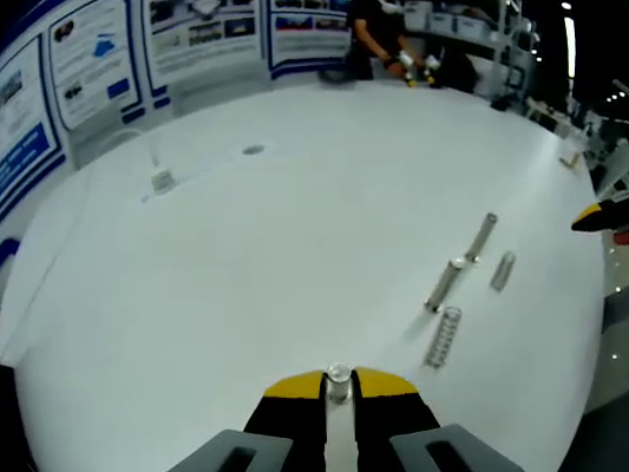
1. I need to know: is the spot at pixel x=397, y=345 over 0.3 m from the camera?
No.
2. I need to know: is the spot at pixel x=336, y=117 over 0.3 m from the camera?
Yes.
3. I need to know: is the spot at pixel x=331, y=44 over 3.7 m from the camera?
No.
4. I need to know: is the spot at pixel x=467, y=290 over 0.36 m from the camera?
No.
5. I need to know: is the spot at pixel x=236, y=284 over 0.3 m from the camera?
No.
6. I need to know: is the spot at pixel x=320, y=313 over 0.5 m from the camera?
No.
